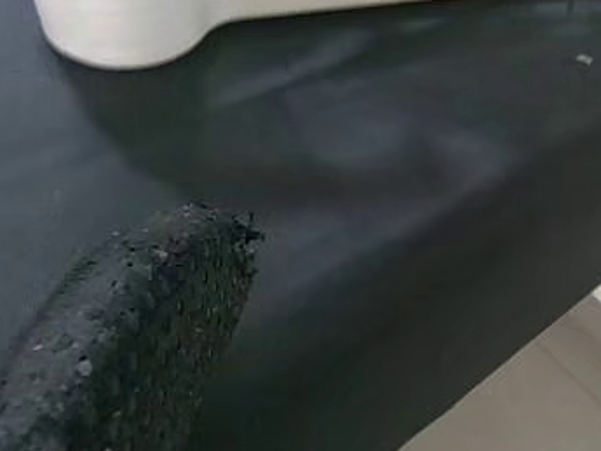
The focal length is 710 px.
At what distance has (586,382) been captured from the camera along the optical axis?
0.884m

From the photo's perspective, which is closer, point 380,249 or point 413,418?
point 380,249

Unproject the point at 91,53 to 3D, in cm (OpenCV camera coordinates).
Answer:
(-6.2, -5.2, 21.9)

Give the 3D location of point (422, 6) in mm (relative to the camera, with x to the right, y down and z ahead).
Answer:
(46, -83, 261)

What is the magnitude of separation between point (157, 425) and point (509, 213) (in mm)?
160

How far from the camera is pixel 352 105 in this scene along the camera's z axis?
219 millimetres

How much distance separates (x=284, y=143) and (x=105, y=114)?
5.2 centimetres

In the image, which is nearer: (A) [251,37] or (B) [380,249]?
(B) [380,249]

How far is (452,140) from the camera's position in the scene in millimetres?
215

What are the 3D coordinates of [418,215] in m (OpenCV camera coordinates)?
(0.034, -0.003, 0.200)

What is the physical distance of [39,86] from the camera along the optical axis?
21.6 centimetres

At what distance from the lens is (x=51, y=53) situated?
22.5 cm

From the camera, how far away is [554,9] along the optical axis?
26.9 cm

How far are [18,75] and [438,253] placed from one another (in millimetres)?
133

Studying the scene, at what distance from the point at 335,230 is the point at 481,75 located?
3.44 inches

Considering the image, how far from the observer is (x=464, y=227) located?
0.674 feet

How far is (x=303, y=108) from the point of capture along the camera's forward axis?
0.706ft

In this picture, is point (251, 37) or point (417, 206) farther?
point (251, 37)

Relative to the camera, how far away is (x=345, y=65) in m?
0.231

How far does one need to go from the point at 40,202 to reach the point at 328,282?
0.075 m

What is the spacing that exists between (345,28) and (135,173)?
9.4cm
